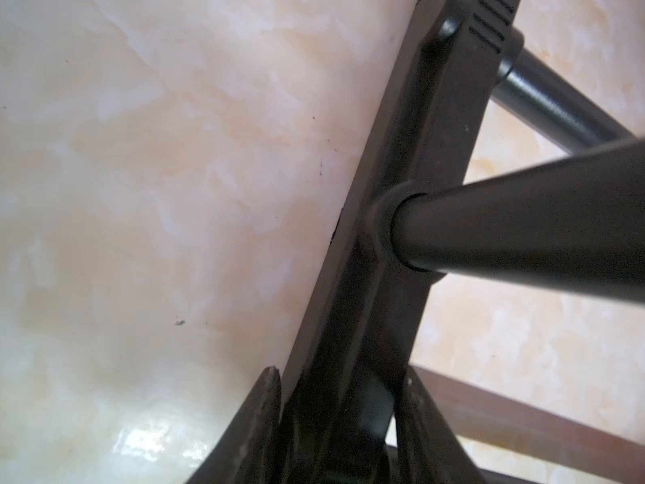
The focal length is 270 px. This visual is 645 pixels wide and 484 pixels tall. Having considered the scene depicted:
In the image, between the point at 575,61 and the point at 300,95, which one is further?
the point at 575,61

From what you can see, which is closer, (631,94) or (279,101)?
(279,101)

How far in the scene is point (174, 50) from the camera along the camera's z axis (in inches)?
3.94

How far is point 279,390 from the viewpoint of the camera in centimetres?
9.0

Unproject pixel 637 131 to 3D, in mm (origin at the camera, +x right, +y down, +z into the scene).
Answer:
(202, -66, 162)

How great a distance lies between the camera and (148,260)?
9.9cm

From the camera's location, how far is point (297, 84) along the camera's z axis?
110mm

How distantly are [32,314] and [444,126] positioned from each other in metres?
0.147

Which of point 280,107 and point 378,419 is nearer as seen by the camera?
point 378,419

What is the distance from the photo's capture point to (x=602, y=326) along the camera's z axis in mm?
154

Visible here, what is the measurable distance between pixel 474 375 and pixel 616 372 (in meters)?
0.105

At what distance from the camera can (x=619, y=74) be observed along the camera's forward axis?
0.519ft

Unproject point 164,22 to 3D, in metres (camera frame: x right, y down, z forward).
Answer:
(-0.058, -0.076, 0.099)

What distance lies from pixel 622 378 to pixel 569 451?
0.055 metres

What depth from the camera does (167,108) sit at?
0.327ft

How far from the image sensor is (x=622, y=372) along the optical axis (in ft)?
0.519

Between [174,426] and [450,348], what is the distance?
11.9 cm
